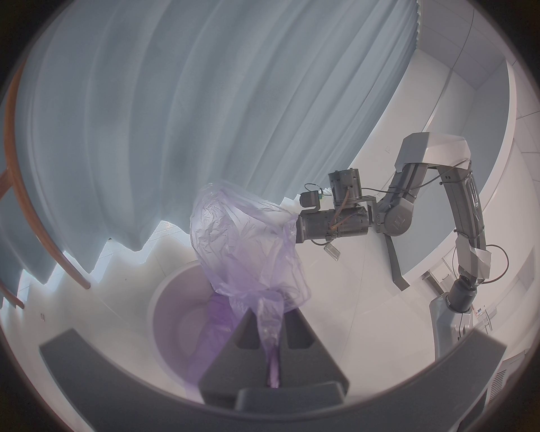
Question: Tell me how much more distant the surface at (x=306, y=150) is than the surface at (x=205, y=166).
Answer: roughly 0.391 m

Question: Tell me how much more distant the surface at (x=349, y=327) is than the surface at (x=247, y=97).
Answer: roughly 0.140 m

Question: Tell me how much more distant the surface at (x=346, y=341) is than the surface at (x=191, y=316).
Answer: roughly 0.120 m

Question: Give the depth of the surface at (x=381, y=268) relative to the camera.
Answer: roughly 1.016 m

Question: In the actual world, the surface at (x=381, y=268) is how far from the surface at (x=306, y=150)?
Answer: roughly 1.138 m

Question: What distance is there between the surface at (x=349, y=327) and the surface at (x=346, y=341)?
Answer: roughly 0.070 m

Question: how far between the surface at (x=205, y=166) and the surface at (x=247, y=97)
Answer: roughly 0.252 m

